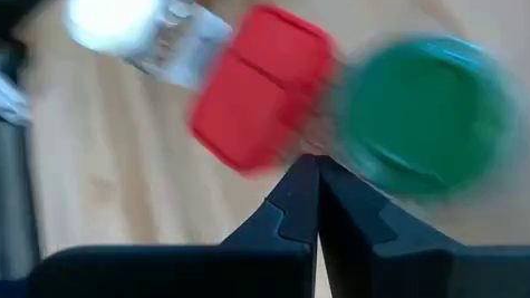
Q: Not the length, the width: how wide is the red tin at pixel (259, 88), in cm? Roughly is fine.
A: Somewhere near 5 centimetres.
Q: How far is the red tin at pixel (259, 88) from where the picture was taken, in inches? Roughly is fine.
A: 5 inches.
